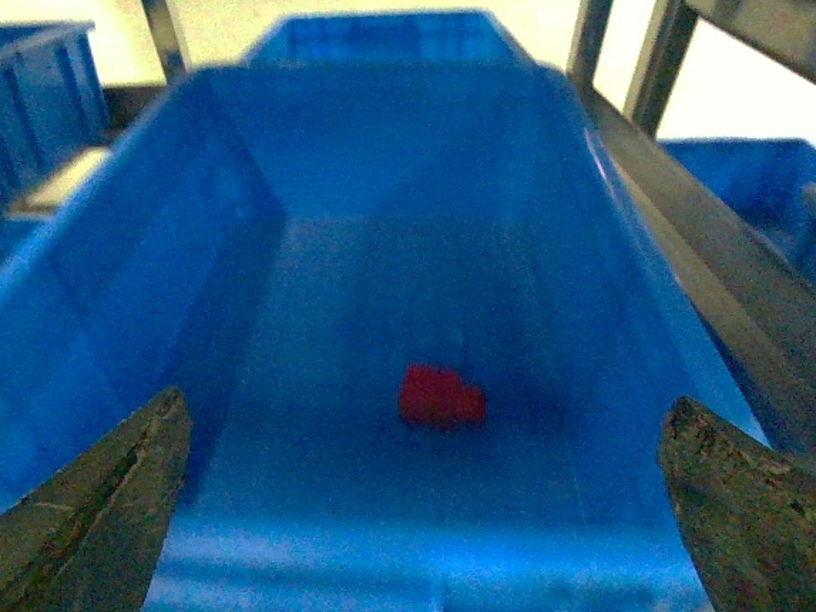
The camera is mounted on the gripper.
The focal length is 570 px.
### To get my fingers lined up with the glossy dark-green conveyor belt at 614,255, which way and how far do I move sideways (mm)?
not in the image

